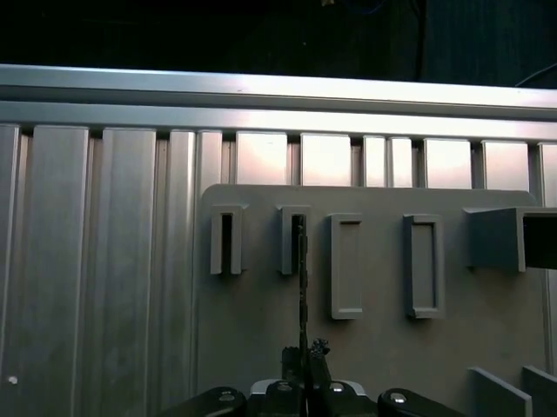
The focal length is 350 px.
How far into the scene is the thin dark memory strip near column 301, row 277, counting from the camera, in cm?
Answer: 15.5 centimeters
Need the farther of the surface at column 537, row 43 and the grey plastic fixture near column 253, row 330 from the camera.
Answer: the surface at column 537, row 43
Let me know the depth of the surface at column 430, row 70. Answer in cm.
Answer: 109.2 centimeters
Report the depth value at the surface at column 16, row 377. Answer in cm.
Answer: 19.0 centimeters
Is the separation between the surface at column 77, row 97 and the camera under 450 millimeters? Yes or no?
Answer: yes
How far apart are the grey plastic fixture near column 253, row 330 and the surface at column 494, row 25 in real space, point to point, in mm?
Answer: 1377 millimeters
